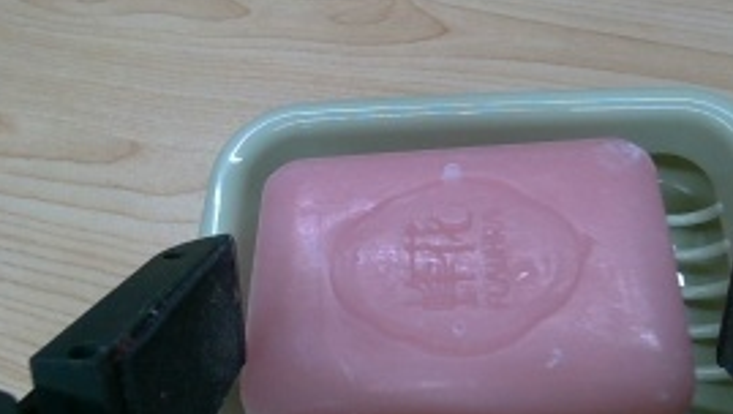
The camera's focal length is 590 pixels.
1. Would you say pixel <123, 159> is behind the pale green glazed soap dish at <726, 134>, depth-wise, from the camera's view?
yes
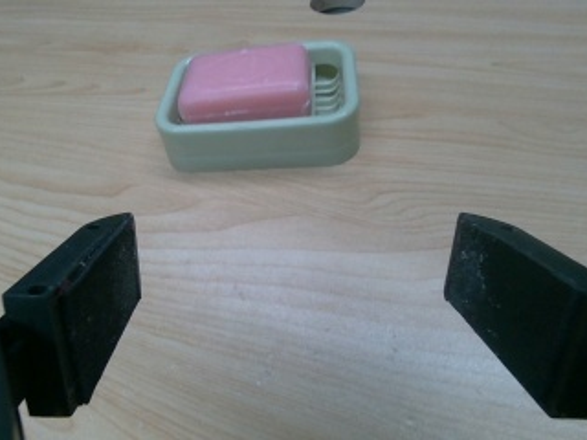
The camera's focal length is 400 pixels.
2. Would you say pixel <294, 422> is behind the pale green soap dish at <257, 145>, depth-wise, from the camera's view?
no
